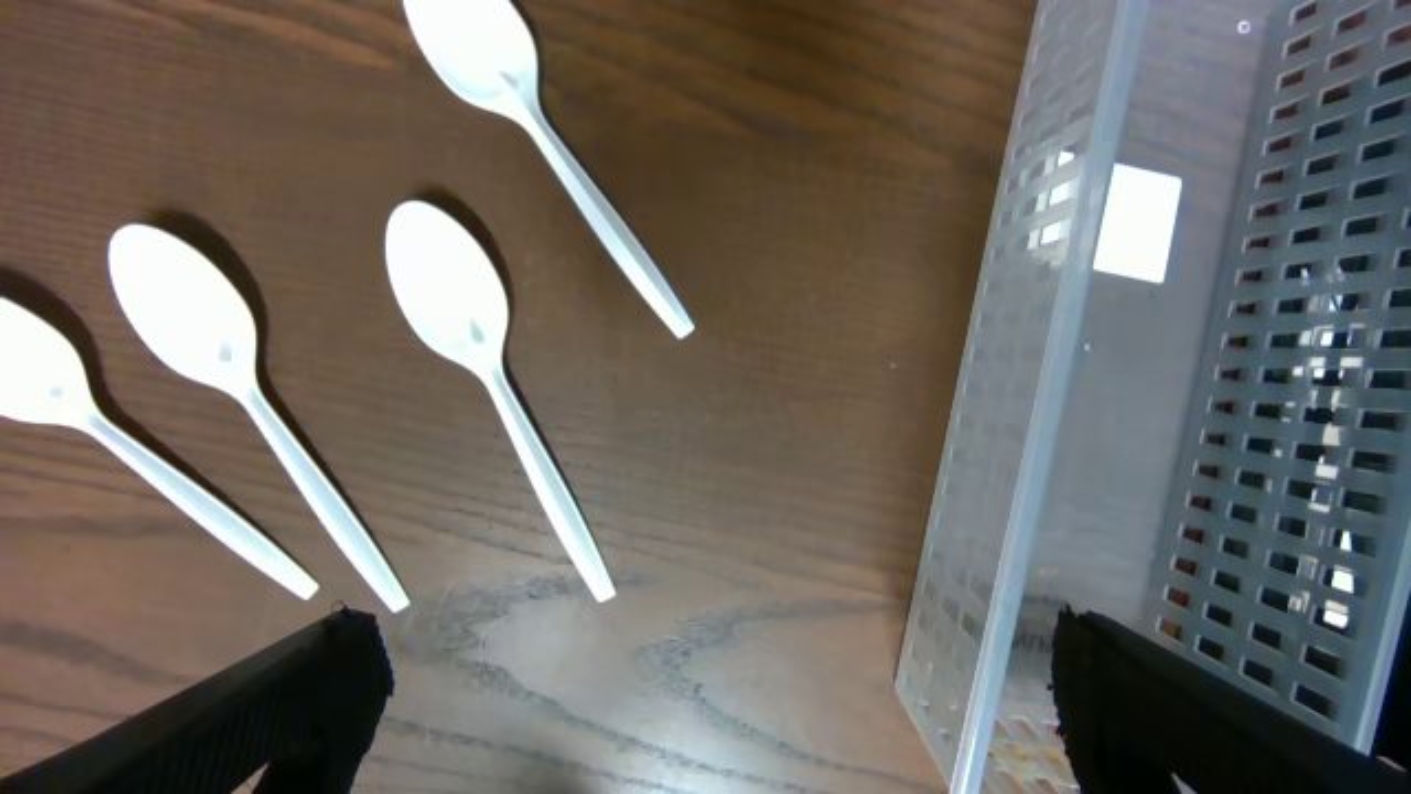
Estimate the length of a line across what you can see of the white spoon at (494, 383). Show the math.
True span: about 16.9 cm
Opposite edges: (405, 204), (603, 599)
Apparent span = sqrt((603 - 405)^2 + (599 - 204)^2) = 442 px
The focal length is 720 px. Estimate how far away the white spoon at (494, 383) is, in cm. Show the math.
Depth = focal length * true span / apparent span = 720 * 16.9 / 442 = 27.5 cm
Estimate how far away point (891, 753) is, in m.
0.304
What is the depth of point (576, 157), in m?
0.276
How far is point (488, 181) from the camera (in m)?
0.273
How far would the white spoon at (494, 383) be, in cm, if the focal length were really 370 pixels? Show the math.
Depth = focal length * true span / apparent span = 370 * 16.9 / 442 = 14.1 cm
